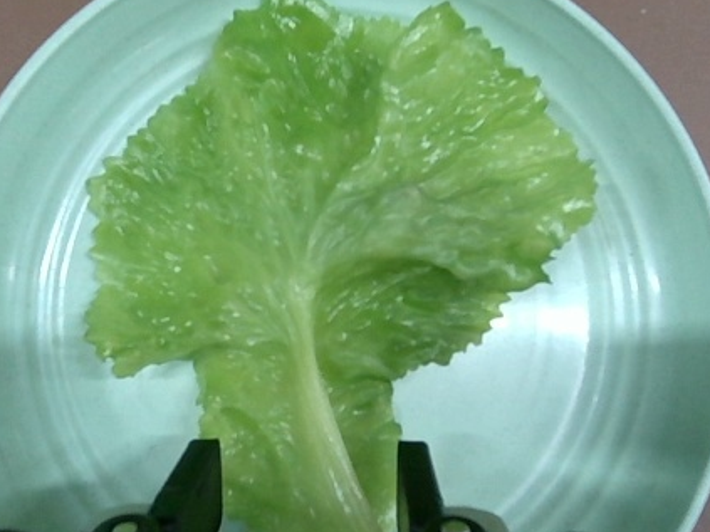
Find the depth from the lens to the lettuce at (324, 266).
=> 15.8cm
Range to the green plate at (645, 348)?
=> 18.1cm
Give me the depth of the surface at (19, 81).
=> 15.1cm
